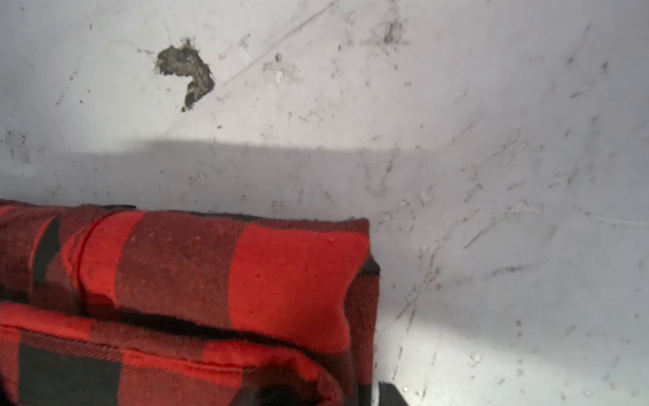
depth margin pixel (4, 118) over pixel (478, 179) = 66 millimeters
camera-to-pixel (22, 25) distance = 168 millimeters
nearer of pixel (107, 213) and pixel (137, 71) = Pixel (107, 213)
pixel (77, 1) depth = 157 millimeters
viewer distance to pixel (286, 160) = 131 millimeters
